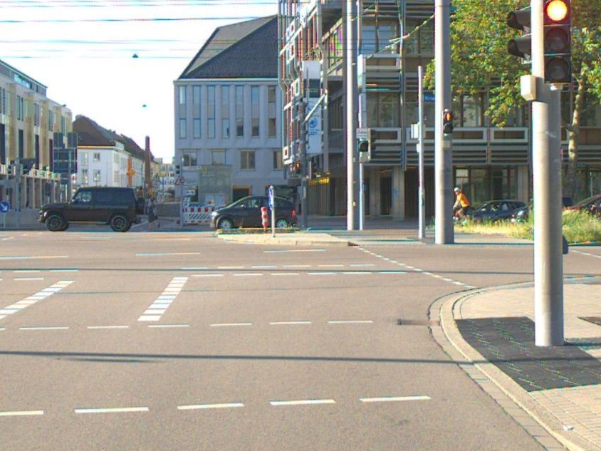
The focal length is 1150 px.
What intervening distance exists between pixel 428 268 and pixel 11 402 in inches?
571

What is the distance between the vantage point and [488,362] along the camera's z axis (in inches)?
409

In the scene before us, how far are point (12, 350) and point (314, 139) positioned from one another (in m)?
56.4

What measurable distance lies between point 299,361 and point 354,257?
1465 cm

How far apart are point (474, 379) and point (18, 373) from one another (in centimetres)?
374

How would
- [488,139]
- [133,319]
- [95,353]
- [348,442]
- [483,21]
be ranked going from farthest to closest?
[488,139] → [483,21] → [133,319] → [95,353] → [348,442]

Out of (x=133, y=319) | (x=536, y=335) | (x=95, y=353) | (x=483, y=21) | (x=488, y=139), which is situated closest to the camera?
(x=95, y=353)

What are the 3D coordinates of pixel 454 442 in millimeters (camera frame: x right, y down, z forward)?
(957, 1278, 7164)

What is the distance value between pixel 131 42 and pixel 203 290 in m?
17.6

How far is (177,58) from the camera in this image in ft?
122

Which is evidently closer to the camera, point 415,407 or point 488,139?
point 415,407

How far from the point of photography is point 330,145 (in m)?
71.9

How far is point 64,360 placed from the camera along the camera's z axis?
10237 millimetres

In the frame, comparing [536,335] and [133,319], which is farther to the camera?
[133,319]

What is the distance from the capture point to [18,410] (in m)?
8.06

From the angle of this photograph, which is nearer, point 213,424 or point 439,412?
point 213,424

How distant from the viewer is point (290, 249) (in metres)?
27.4

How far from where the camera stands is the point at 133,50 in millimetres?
36616

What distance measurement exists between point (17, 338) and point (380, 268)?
36.9 ft

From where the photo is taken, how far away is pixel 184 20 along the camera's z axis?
3688cm

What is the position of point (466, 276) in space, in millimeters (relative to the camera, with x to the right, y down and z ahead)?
(2961, 857, 20537)

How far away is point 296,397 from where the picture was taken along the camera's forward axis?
8.52 metres

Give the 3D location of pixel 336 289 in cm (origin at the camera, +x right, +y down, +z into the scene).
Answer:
(55, 93, 1770)
